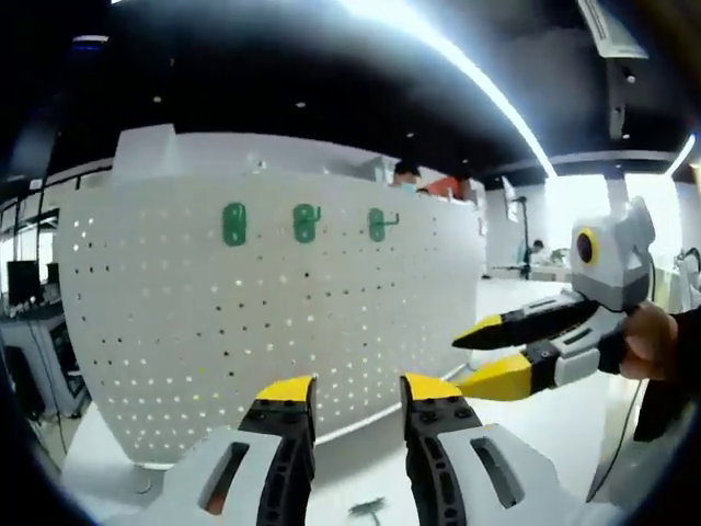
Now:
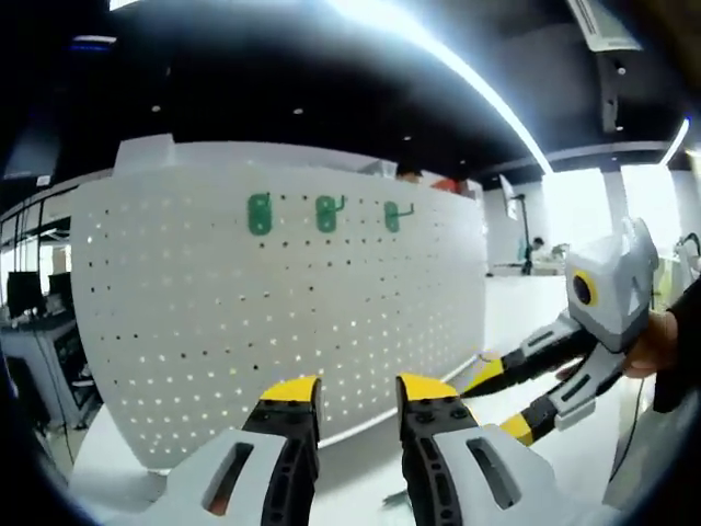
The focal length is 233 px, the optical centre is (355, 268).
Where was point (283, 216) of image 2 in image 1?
[260, 226]
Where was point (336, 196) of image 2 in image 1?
[315, 205]
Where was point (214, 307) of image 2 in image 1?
[193, 315]
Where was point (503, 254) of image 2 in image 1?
[502, 257]
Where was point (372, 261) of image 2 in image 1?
[353, 271]
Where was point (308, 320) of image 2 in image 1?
[284, 329]
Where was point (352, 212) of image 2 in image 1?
[332, 221]
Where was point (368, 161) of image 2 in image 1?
[369, 157]
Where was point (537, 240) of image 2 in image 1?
[537, 243]
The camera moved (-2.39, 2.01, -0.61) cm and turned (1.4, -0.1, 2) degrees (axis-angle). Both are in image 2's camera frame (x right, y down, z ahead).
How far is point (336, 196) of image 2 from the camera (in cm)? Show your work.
In image 1: (315, 205)
Lens distortion: small
Corrected for the turn = (315, 205) rotated by (-1.4, 0.1, -2) degrees = (314, 213)
Disparity in x = 314 - 336 = -22 px
Pixels from centre = 314 - 355 = -41 px
Depth = (focal length * move right - pixels from centre * move ahead) / disparity = (233 * (-2.39) - (-41) * (-0.61)) / (-22) = (-556.87 - 25.01) / (-22) = -581.88 / (-22) = 26.4 cm
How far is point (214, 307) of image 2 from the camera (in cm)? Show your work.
In image 1: (193, 315)
Lens distortion: too large to triangulate
Depth by eye: about 19.9 cm
